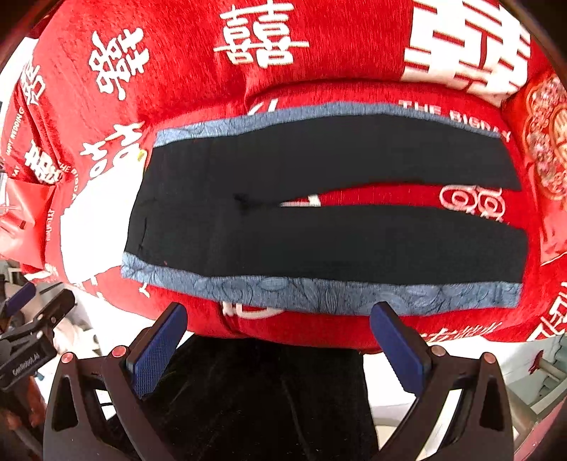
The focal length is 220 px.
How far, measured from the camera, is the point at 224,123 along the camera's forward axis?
42.8 cm

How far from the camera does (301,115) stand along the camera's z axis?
0.37m

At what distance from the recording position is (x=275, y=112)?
0.39 metres

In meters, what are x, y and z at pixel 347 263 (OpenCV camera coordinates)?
(0.100, 0.033, 0.304)

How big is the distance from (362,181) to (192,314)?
0.40 metres

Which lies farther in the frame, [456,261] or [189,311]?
[189,311]

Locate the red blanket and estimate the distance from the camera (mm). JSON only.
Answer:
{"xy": [248, 82], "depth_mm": 388}

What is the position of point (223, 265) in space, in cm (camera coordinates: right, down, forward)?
(-9.1, 4.1, 34.8)

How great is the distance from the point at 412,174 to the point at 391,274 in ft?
0.54

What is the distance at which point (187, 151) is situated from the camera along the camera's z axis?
0.43m

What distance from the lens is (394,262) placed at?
0.28 metres

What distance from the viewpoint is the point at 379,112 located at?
1.053 feet

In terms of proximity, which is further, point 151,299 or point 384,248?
point 151,299

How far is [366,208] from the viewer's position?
305mm

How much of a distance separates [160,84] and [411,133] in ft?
1.78

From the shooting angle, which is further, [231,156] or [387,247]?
[231,156]

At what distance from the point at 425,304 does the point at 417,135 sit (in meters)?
0.28

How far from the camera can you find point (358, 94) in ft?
1.15
